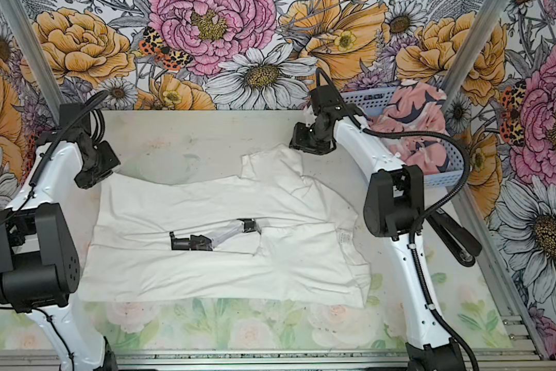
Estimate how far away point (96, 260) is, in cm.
92.3
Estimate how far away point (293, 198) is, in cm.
103.0
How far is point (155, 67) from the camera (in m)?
1.142
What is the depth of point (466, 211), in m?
1.039
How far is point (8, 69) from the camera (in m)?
0.988
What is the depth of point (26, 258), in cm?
51.4
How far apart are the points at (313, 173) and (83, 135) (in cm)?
63.9
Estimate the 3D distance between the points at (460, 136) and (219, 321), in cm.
86.7
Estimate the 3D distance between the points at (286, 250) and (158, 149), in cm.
47.5
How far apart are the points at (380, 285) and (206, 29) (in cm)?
76.9
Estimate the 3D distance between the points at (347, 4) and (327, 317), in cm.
75.4
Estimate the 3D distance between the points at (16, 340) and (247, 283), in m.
0.498
